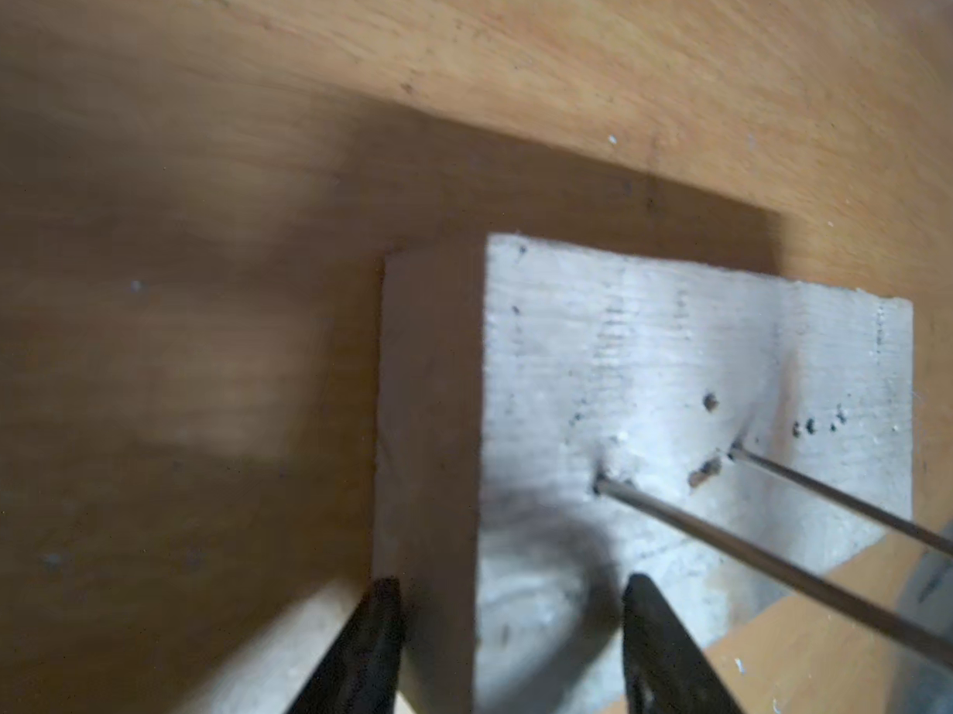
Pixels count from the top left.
The side-to-side move that centers the gripper on the wooden block is 1.1 cm right.
